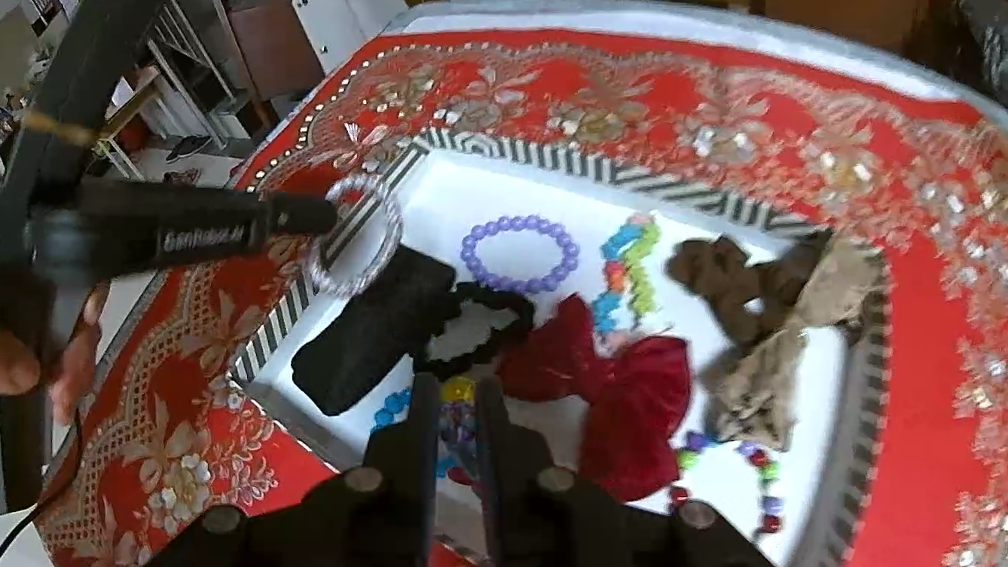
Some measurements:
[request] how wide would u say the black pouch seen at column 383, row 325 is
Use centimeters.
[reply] My estimate is 4cm.
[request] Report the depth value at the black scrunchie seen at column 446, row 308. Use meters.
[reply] Roughly 0.27m.
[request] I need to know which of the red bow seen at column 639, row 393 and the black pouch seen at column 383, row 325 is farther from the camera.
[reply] It's the black pouch.
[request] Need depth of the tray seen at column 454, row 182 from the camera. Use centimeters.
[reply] About 34cm from the camera.
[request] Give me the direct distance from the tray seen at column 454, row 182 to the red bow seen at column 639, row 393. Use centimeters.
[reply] Approximately 21cm.
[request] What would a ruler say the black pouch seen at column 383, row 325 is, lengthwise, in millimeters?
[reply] Around 110mm long.
